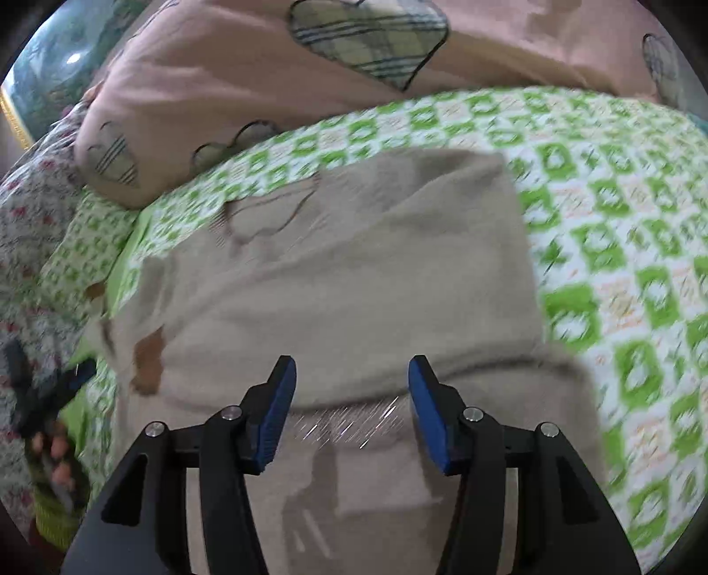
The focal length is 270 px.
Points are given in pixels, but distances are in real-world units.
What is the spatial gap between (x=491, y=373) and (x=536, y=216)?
0.434 ft

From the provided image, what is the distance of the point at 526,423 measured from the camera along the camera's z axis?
10.7cm

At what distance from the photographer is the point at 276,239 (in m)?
0.276

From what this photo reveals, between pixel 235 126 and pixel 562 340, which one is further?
pixel 235 126

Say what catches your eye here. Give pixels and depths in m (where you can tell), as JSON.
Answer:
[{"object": "pink pillow", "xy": [230, 88], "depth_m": 0.304}, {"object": "green checked sheet", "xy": [619, 247]}, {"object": "beige garment", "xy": [354, 265]}]

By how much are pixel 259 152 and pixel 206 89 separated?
0.507 ft

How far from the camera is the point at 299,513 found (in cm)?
13.3

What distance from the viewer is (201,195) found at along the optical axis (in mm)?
414

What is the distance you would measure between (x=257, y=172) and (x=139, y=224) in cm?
41.5

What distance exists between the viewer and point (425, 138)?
0.270m

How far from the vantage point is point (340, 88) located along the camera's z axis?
1.052 feet

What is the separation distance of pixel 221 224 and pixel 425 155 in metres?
0.273

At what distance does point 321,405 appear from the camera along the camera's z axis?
159 millimetres

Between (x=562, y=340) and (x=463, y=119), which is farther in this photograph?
(x=463, y=119)

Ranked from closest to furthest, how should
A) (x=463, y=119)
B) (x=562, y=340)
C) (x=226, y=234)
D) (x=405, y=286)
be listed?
(x=562, y=340)
(x=405, y=286)
(x=463, y=119)
(x=226, y=234)

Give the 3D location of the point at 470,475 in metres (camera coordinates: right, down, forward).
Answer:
(0.029, 0.045, 0.051)

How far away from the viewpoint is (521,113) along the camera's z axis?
231 mm

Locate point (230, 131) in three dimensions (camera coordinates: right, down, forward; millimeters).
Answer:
(-211, -279, 374)
